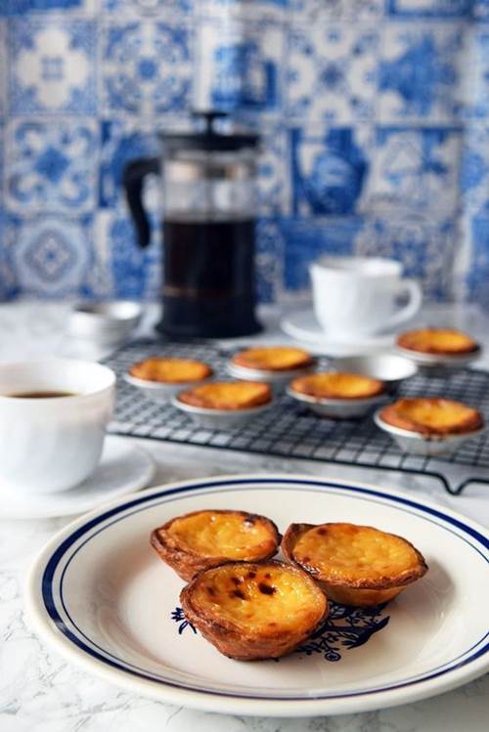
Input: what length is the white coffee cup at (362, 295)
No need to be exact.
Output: 10 centimetres
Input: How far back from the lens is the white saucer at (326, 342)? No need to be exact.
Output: 136 centimetres
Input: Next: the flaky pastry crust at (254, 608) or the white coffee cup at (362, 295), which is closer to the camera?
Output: the flaky pastry crust
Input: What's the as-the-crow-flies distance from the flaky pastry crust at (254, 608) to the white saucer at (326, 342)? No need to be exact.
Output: 54 centimetres
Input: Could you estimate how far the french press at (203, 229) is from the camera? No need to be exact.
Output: 137 centimetres
